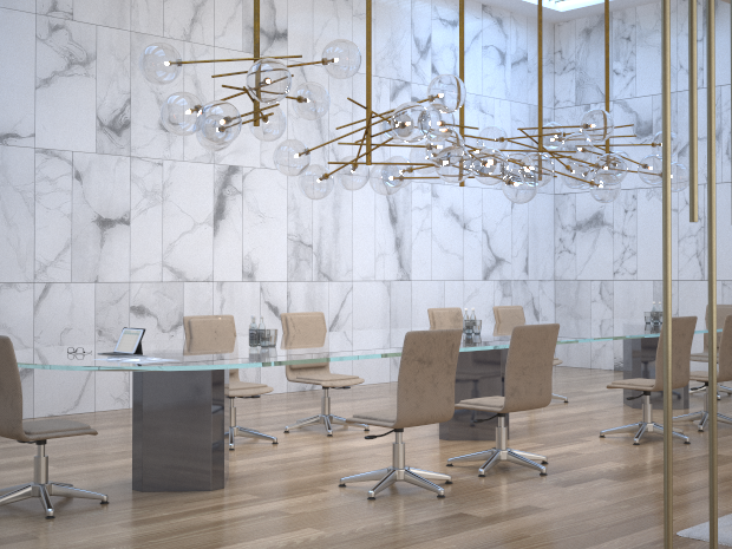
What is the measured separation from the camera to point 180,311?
10826 mm

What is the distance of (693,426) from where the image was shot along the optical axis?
29.9ft

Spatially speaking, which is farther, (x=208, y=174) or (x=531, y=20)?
(x=531, y=20)

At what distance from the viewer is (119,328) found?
34.0 feet

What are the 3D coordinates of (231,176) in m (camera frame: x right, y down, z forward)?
(-1.44, -1.05, 11.27)

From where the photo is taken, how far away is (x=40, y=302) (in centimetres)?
977

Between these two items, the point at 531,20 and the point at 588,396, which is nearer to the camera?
the point at 588,396

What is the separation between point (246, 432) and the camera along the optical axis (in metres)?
8.25

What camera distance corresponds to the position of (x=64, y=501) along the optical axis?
6.17 meters

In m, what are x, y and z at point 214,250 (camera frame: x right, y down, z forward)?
(-1.61, -0.25, 11.12)

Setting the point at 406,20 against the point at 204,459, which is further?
the point at 406,20

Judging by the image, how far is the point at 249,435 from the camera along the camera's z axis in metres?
8.25

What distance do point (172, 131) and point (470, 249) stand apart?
7769 mm

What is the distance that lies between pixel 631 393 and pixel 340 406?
114 inches

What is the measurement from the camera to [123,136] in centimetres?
1037

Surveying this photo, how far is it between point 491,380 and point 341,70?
2775 millimetres

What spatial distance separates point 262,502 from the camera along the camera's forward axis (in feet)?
20.1

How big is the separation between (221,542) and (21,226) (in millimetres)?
5369

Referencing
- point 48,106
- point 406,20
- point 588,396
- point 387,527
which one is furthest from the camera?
point 406,20

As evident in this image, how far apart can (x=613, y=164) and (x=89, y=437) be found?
16.3 feet

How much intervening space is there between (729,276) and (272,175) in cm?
599

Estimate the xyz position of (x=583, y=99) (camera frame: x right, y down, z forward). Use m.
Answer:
(3.11, -2.49, 14.85)

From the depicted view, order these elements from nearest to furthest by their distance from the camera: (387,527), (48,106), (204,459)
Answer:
(387,527), (204,459), (48,106)
